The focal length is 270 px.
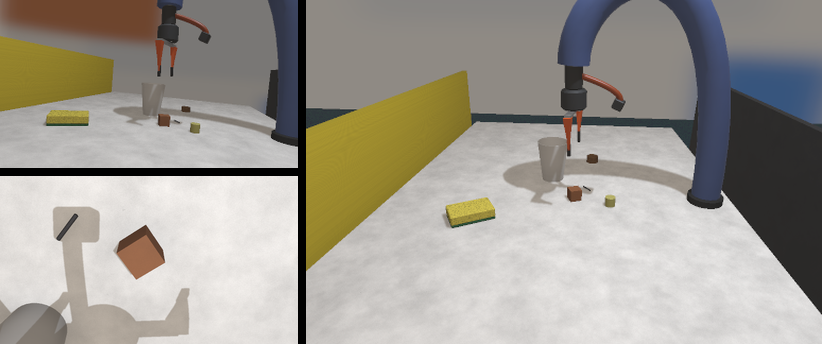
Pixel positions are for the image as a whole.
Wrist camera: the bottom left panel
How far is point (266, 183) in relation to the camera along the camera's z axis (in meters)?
0.24

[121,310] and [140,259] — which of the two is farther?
[121,310]

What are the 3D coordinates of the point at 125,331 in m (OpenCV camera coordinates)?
(-0.026, 0.078, 0.302)

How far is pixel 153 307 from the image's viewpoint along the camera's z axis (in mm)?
291

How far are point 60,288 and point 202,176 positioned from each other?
0.18 metres

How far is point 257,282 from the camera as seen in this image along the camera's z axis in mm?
281

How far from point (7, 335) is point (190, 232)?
0.18 m

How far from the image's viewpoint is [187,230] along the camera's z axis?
0.26 meters

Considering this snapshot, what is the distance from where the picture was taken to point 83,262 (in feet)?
0.88

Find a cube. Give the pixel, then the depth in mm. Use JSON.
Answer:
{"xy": [140, 252], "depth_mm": 233}

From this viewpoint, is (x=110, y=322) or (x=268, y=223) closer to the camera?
(x=268, y=223)

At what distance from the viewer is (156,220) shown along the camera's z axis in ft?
0.83

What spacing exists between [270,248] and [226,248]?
4.3 cm

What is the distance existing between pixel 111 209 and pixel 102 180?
1.04 inches

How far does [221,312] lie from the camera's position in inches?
11.59

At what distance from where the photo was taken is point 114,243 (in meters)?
0.26

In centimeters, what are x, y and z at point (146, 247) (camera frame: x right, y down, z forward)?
(-0.2, -1.1, 23.1)

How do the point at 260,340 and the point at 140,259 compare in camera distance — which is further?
the point at 260,340
